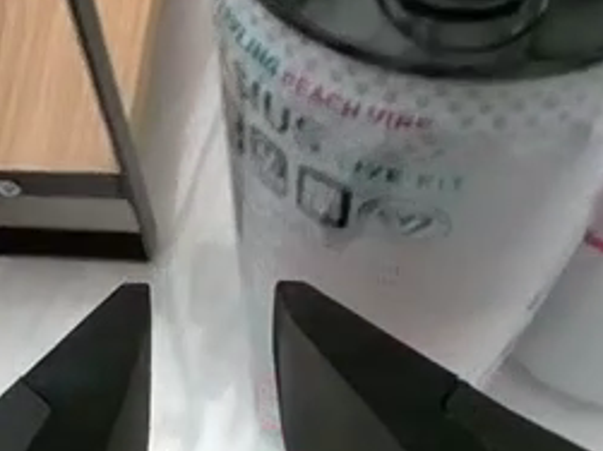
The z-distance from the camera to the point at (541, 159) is 9 cm.
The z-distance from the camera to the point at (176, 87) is 28 cm.
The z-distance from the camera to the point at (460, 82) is 8 cm.
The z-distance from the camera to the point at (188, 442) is 21 cm.
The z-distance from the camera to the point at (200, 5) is 30 cm.
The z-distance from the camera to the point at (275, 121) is 10 cm.
